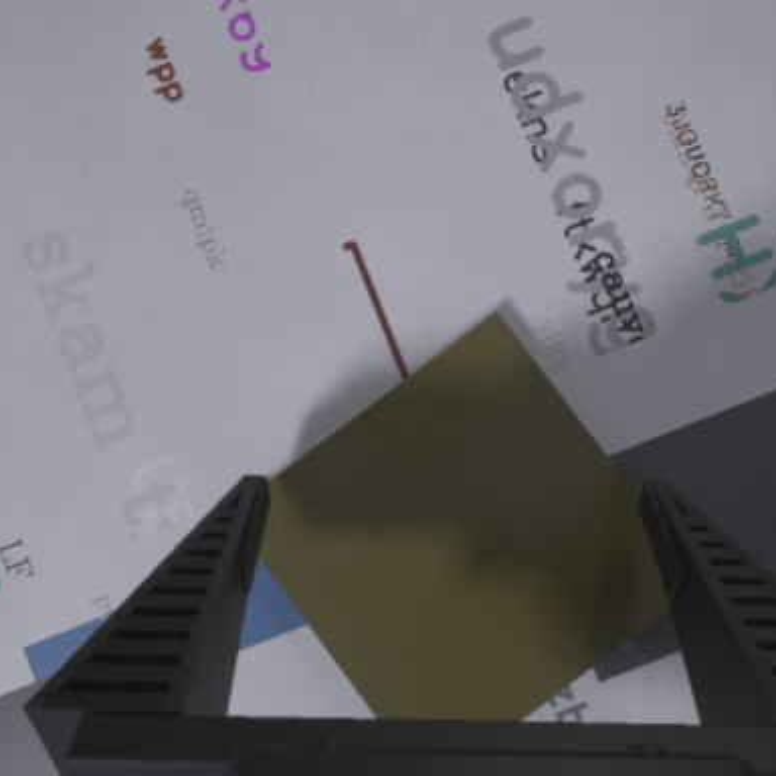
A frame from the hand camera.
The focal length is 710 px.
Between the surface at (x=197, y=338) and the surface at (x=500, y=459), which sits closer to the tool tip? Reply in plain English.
Closest is the surface at (x=500, y=459).

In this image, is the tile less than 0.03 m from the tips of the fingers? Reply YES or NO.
YES

